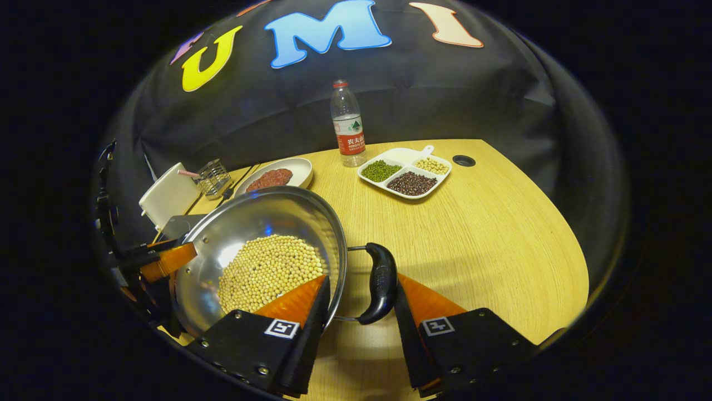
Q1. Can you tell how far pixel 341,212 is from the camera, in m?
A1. 0.292 meters

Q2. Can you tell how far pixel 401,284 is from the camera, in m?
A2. 0.119 meters

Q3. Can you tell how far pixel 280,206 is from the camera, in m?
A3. 0.239 meters

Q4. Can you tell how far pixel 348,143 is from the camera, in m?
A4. 0.365 meters

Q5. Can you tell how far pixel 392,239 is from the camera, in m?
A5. 0.228 meters

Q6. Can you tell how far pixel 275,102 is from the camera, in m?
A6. 0.407 meters

